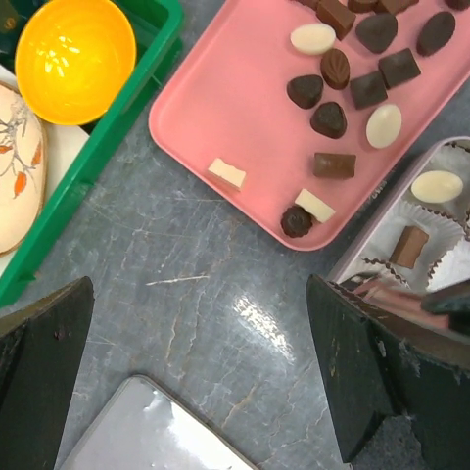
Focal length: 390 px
Operator: the chocolate at x=333, y=64 how wide
Reply in plain English.
Robot: The physical width of the chocolate at x=333, y=64 comes out to 2.5 cm.
Operator: Please estimate how far the pink tray at x=224, y=107 lies from the chocolate at x=333, y=64. Reply in plain English.
Robot: Measured in 3D, the distance from the pink tray at x=224, y=107 to the chocolate at x=333, y=64 is 10.7 cm.
